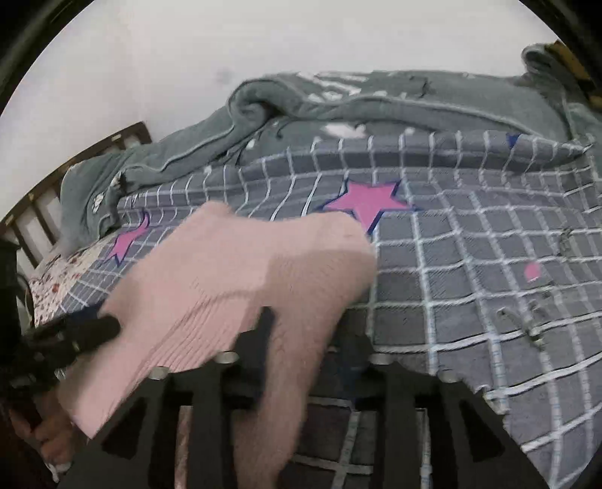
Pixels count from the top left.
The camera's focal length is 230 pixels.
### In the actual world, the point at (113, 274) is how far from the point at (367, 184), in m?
0.437 meters

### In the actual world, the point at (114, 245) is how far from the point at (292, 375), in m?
0.527 meters

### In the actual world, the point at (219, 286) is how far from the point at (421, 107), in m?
0.359 meters

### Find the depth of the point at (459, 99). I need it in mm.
245 millimeters

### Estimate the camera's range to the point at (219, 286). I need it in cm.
13.9 centimeters

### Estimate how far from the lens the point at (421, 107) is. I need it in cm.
26.6 centimeters

